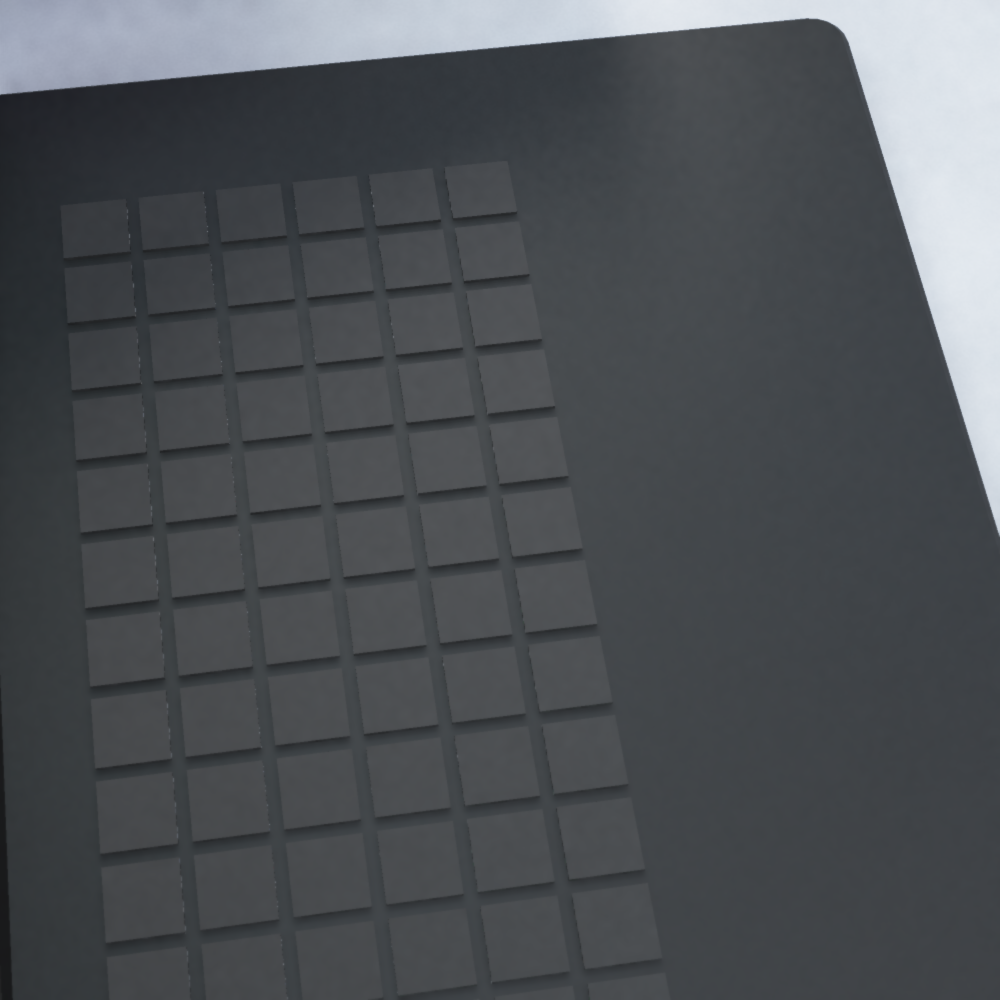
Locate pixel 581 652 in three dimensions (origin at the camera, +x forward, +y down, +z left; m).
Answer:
(0.452, 0.033, -0.018)

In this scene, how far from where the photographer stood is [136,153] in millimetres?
517

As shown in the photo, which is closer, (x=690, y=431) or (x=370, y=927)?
(x=370, y=927)

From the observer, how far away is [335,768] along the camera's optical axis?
1.434 feet

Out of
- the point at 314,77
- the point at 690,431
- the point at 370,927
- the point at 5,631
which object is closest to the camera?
the point at 370,927

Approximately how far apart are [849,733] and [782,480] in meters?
0.06

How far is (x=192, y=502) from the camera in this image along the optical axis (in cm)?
46.7

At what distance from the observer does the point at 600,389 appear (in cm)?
48.7

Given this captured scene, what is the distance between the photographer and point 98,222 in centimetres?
50.5

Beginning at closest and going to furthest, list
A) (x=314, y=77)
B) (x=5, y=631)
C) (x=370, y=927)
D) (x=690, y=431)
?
(x=370, y=927)
(x=5, y=631)
(x=690, y=431)
(x=314, y=77)

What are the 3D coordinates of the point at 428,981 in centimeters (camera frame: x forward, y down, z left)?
(41.5, 9.7, 1.4)

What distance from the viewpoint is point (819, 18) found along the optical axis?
562mm

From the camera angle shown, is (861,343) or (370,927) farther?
(861,343)

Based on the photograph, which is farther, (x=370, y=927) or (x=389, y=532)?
(x=389, y=532)

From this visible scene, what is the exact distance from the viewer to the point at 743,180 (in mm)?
519

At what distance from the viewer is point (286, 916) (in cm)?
42.2

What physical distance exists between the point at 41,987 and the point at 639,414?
18.5 centimetres

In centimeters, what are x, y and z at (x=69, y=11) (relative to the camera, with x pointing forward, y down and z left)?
(55.4, -13.1, 11.6)

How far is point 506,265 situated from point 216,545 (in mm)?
102

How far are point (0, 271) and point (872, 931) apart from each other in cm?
25.5

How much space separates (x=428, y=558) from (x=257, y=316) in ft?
0.25

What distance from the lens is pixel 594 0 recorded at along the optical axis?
0.56 metres

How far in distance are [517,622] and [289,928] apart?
0.08m
